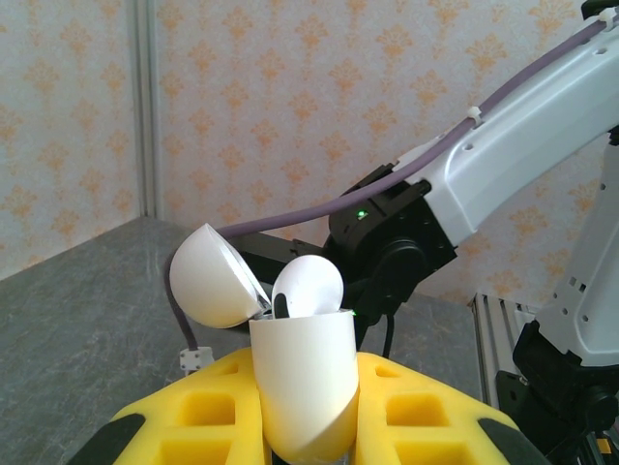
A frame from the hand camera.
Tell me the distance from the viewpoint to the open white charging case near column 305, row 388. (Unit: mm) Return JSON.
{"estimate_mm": 67}
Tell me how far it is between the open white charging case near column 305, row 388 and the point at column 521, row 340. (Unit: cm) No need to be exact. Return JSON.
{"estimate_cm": 42}
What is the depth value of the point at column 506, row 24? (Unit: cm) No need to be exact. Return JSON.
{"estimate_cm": 56}
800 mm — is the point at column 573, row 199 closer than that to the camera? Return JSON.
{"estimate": true}
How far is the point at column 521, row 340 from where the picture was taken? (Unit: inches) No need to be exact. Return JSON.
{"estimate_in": 16}
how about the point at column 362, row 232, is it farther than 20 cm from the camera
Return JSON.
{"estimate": true}
